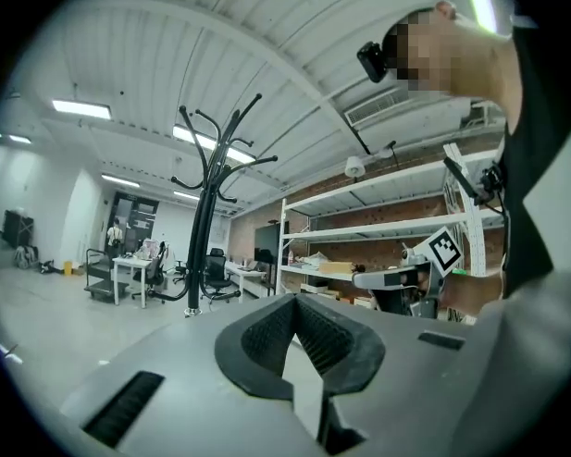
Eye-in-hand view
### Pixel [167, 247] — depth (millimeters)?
~2264 mm

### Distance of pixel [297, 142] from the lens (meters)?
~2.009 m

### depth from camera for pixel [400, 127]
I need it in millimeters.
~1068 mm

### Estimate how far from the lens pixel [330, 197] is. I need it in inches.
~60.5 in

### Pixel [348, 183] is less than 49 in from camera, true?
no

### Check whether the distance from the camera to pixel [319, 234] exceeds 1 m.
yes

